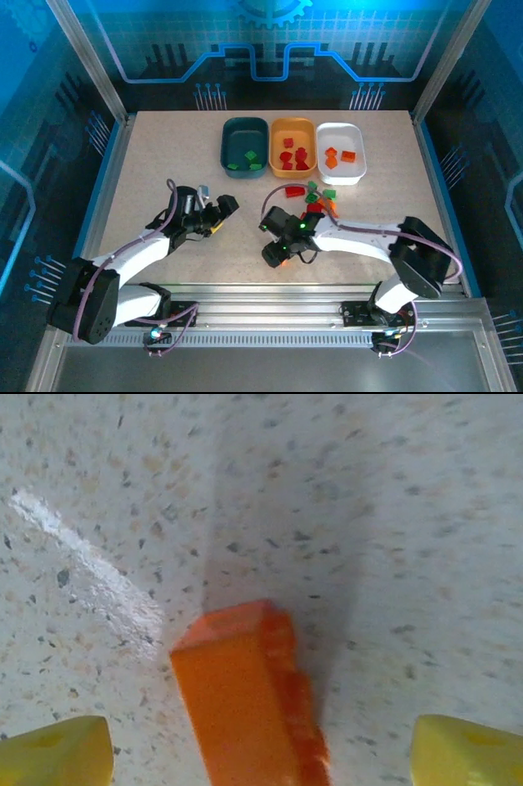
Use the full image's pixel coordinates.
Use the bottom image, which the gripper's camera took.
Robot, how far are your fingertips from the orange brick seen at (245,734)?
0.8 cm.
